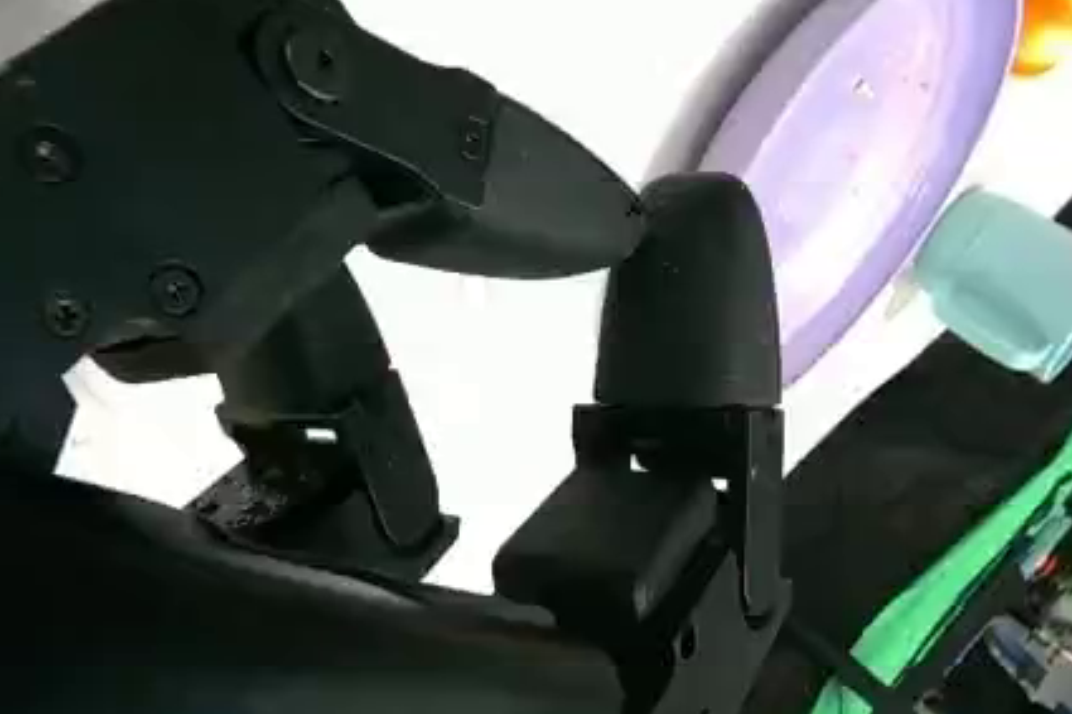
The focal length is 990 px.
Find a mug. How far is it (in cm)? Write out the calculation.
Location: (1017, 286)
Edges: (974, 349), (1051, 220)
Size in the image = sqrt((1051 - 974)^2 + (349 - 220)^2) = 150 px
Actual size: about 8.0 cm
Distance from the camera = focal length * actual size / size in the image = 990 * 8.0 / 150 = 52.8 cm
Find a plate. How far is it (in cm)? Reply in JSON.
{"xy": [871, 119], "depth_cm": 38.2}
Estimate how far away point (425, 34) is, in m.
0.19
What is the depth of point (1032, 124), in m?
0.58
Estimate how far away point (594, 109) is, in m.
0.25
